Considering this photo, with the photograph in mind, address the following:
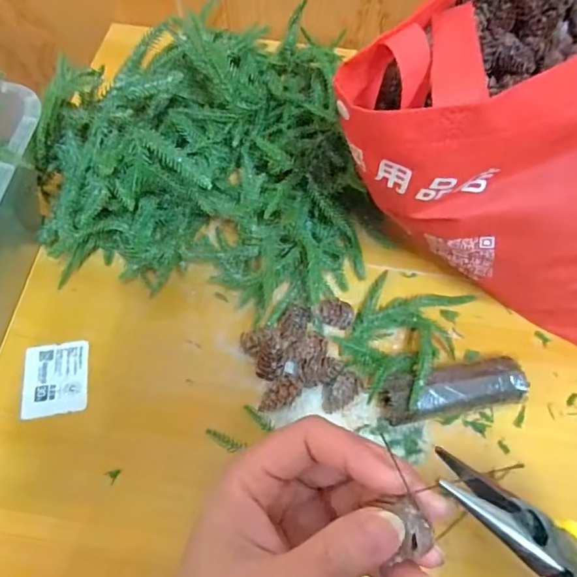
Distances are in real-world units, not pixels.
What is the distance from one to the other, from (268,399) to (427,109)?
0.228 m

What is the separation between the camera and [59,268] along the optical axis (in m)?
0.449

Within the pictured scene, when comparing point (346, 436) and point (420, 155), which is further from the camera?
point (420, 155)

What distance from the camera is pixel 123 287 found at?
44.3cm

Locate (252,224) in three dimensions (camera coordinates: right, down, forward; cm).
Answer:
(-3.0, -5.4, 42.7)

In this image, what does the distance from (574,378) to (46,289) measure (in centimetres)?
44.7

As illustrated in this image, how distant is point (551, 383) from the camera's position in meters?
0.406

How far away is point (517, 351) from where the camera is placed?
1.370 feet

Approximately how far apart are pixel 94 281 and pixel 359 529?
0.351 meters

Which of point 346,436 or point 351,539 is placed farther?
point 346,436

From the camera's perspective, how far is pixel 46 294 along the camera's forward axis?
1.441 feet

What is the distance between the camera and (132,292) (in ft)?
1.455

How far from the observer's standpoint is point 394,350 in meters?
0.415

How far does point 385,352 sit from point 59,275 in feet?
0.950

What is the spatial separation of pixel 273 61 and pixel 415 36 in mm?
199

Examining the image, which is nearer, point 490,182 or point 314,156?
point 490,182

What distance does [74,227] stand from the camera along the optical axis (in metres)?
0.412

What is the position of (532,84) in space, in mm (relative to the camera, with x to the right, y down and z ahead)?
(123, -103, 256)

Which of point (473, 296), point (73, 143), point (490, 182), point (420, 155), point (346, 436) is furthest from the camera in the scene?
point (473, 296)

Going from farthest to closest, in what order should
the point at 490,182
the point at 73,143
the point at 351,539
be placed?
1. the point at 73,143
2. the point at 490,182
3. the point at 351,539

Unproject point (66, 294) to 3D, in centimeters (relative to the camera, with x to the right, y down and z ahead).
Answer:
(-19.3, 0.5, 44.0)

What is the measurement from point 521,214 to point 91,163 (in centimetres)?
31.1

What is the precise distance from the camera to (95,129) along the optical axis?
14.74 inches
